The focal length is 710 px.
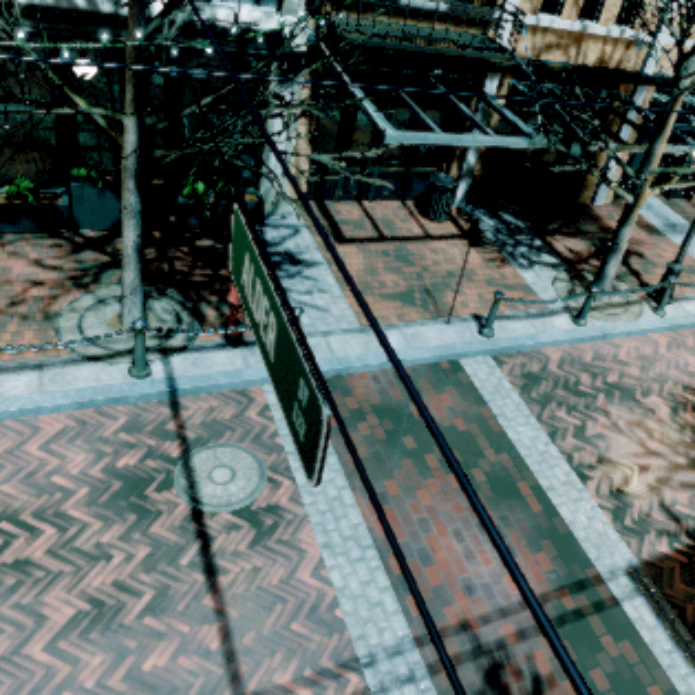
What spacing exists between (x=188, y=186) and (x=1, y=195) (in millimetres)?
2755

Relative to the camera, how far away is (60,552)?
8072 mm

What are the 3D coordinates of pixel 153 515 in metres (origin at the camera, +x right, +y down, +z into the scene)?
(-2.05, 1.81, 8.52)

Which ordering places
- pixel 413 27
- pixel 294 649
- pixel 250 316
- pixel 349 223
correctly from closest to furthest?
pixel 250 316 < pixel 294 649 < pixel 413 27 < pixel 349 223

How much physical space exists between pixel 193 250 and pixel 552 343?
250 inches

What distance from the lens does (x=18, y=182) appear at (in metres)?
11.9

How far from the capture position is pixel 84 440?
9234 mm

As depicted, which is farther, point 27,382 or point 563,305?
point 563,305

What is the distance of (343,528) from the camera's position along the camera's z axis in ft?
28.3

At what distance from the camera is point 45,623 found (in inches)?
295

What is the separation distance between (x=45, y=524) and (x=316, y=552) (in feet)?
9.31

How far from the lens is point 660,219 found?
16.6 m

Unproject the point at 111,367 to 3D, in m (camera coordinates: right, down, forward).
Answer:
(-2.99, 0.21, 10.04)

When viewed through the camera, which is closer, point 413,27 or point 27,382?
point 27,382

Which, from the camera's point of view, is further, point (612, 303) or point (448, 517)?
point (612, 303)

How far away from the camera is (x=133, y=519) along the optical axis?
27.7ft

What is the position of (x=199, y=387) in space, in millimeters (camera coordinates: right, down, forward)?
(-1868, 482, 9979)

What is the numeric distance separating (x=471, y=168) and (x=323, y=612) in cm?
1000

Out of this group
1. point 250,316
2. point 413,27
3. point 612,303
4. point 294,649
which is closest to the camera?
point 250,316

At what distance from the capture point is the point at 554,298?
11.8 meters

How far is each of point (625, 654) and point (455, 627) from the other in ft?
6.34

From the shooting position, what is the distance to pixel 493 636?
7.76 meters

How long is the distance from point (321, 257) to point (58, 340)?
4487mm
